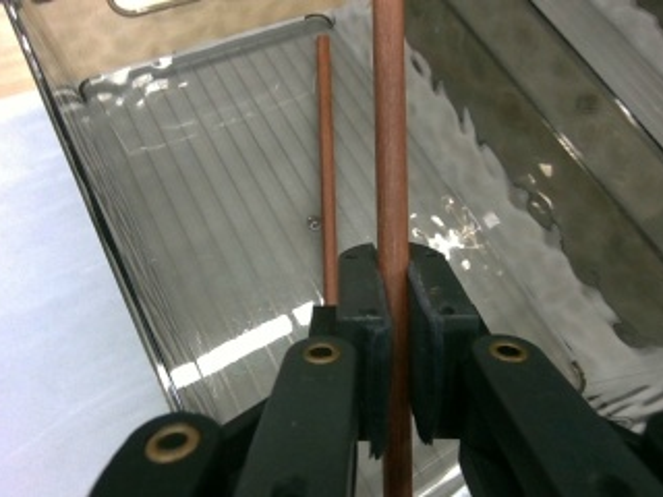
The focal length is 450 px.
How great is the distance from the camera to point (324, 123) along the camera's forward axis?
0.765 ft

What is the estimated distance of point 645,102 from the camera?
0.275 meters

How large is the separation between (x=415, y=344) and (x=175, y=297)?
0.139 meters

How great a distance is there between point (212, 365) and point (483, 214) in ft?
0.466

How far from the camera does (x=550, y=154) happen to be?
0.543ft

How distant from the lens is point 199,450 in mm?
55

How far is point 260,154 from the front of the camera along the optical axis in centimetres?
23.0

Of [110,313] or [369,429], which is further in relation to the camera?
[110,313]

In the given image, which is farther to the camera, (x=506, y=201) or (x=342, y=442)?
(x=506, y=201)

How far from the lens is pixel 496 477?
63mm

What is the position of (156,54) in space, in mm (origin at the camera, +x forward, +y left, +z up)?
(249, 95, 106)

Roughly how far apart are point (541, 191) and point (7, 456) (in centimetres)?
22.6

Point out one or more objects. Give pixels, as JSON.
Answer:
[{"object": "held chopstick", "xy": [390, 133]}]

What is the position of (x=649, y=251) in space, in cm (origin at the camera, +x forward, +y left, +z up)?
(14.4, -10.6, -0.1)

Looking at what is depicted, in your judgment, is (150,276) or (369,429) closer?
(369,429)

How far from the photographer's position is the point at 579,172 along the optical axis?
0.157 metres

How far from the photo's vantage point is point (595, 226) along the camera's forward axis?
159mm

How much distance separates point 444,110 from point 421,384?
16.3cm
